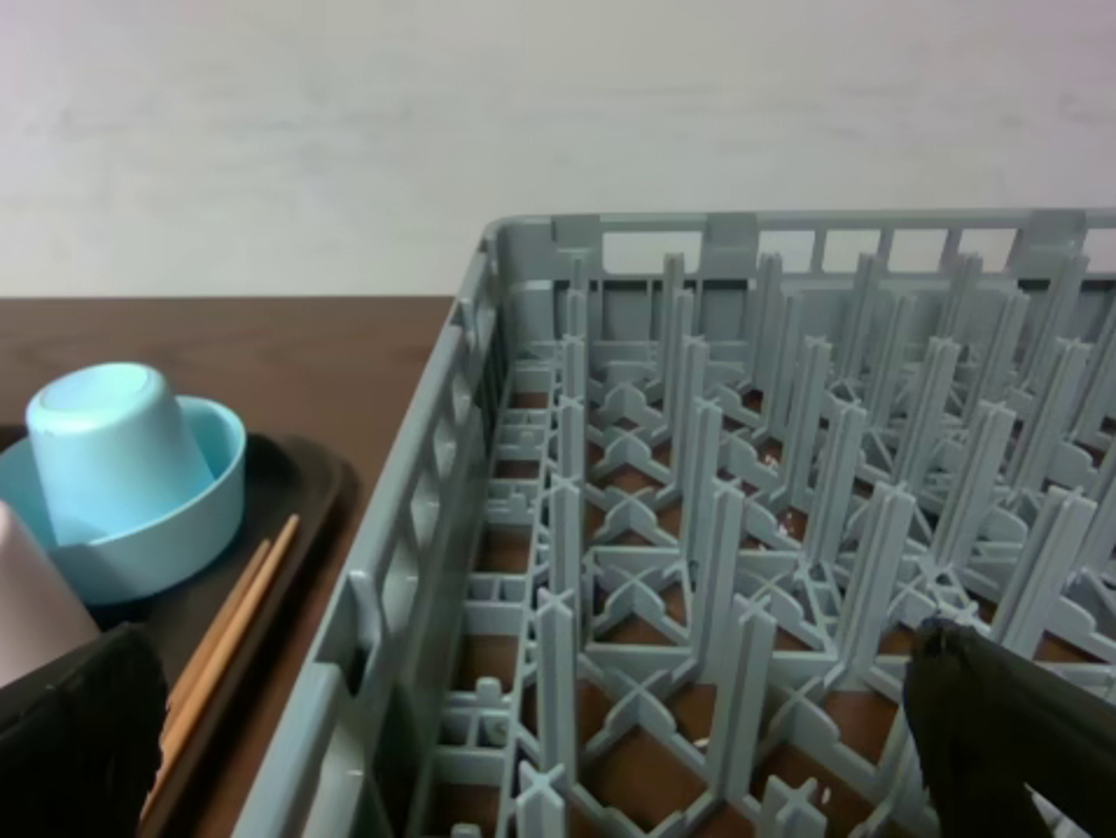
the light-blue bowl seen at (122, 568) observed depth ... 32 cm
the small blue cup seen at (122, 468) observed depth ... 31 cm
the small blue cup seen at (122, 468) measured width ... 6 cm
